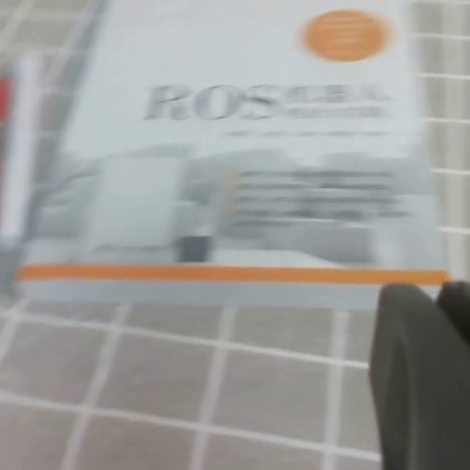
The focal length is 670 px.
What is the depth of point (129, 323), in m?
0.298
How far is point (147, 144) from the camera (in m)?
0.350
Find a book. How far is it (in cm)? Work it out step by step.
Position in the image: (240, 163)
Endpoints: (59, 140), (426, 132)
Span in the image = sqrt((426 - 59)^2 + (140 - 132)^2) = 367 px
Actual span ≈ 18.9 cm
Distance = focal length * actual span / span in the image = 670 * 18.9 / 367 = 34.5 cm
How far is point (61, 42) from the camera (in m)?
0.451
